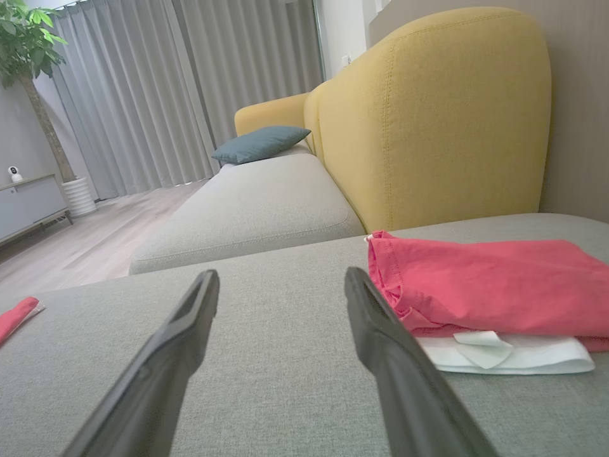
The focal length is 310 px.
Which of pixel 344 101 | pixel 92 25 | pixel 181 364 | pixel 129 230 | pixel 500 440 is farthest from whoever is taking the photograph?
pixel 92 25

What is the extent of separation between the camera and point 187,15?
327.6cm

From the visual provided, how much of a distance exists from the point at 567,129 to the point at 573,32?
146 mm

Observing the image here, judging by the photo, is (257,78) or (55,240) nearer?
(55,240)

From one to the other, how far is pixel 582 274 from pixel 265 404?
272 mm

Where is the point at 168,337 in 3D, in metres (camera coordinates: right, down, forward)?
(-0.034, 0.027, 0.074)

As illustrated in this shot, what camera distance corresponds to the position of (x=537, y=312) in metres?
0.233

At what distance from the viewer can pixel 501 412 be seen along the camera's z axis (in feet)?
0.636

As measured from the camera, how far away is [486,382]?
214 millimetres

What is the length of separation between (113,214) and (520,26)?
10.553 feet

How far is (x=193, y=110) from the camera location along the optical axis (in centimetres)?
355.5

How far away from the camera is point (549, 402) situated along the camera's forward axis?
0.197 metres

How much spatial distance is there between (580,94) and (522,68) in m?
0.102

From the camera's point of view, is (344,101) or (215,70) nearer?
(344,101)

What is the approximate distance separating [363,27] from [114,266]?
1.818m

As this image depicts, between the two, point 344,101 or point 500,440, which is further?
point 344,101

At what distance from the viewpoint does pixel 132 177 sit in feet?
12.283

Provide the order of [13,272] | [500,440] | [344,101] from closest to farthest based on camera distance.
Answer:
[500,440]
[344,101]
[13,272]

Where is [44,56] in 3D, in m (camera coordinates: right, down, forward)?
(-2.312, -1.540, 2.638)

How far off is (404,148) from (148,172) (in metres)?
3.830

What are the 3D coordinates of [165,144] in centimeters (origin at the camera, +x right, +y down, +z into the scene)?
(-164.0, -99.5, 365.2)

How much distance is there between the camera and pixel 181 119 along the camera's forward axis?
11.741 feet

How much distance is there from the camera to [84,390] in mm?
250
